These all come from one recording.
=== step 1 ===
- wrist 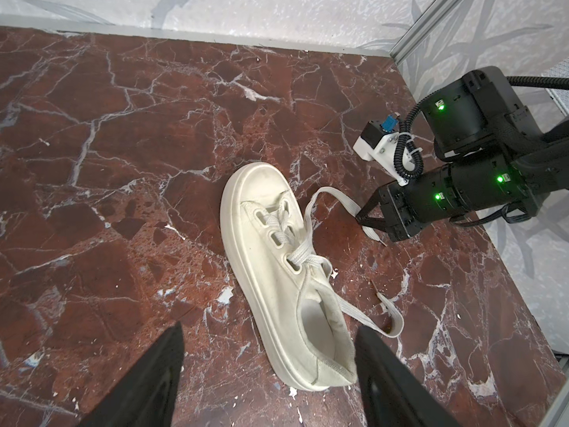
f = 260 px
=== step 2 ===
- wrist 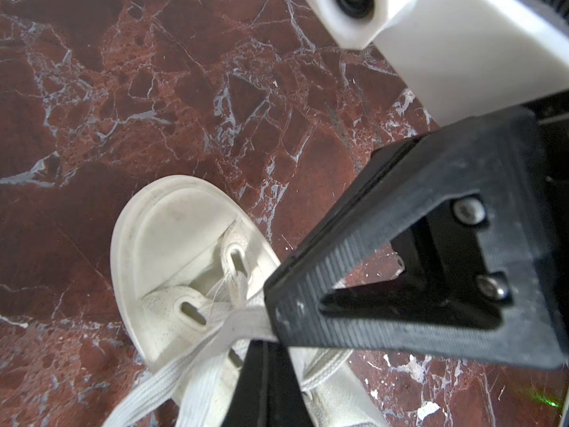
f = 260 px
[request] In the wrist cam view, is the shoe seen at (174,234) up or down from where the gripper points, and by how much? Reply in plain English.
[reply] The up/down move of the end effector in its own frame that lines it up with the shoe seen at (174,234) is 0.2 cm up.
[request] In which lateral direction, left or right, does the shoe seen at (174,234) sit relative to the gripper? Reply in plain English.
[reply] With respect to the fingers, the shoe seen at (174,234) is located on the left.
